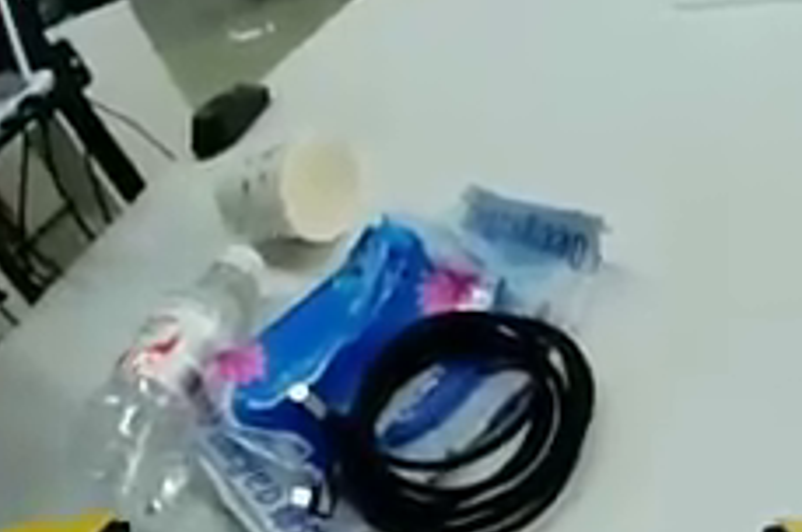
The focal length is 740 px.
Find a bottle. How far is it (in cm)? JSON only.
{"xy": [134, 442], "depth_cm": 38.4}
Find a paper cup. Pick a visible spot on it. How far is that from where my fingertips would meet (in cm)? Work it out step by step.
Where the fingertips would meet: at (488, 483), depth ≈ 12.8 cm
Paper cup: at (285, 194), depth ≈ 43.9 cm
Forward = object depth - fingertip depth = 43.9 - 12.8 = 31.1 cm
Right of the fingertips ≈ -9.6 cm
Down from the fingertips ≈ -4.7 cm
Straight-line distance = sqrt(forward^2 + right^2 + down^2) = sqrt(31.1^2 + (-9.6)^2 + (-4.7)^2) = 32.9 cm
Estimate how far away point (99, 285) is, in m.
0.567
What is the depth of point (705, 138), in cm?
40.3
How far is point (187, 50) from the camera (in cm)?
400.5
